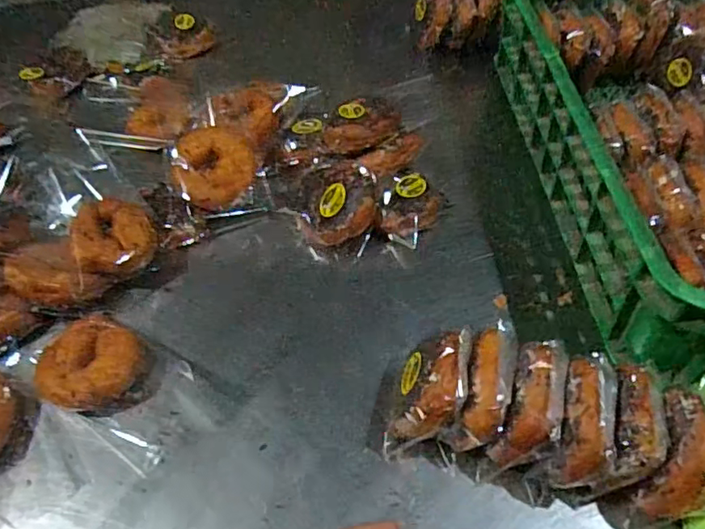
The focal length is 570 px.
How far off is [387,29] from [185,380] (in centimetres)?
64.0

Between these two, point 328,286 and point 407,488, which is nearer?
point 407,488

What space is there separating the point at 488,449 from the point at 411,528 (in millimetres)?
89

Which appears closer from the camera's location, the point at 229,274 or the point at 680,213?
the point at 680,213

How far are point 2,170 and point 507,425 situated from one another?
26.85 inches

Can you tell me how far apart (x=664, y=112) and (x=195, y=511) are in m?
0.640

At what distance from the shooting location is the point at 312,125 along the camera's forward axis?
743mm

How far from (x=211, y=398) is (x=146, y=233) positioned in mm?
209

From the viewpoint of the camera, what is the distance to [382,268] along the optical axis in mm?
628

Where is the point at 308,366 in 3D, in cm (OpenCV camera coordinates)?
(-4.3, 10.0, 56.3)

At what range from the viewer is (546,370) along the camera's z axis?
0.449 m

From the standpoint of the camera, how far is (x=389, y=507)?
1.542ft

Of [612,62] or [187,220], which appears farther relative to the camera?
[612,62]

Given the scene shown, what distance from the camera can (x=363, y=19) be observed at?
91.1 cm

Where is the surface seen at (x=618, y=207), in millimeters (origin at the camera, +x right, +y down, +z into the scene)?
(236, -51, 507)

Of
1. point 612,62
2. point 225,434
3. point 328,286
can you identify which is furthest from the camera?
point 612,62

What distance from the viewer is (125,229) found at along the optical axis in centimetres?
61.9

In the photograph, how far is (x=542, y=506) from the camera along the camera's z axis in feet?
1.535

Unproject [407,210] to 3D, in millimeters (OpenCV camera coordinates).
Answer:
(63, -62, 662)

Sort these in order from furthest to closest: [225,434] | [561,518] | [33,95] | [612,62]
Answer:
[33,95]
[612,62]
[225,434]
[561,518]

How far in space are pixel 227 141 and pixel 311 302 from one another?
0.710 feet

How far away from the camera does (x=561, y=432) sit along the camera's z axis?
0.436 metres

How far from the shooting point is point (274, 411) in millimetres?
532
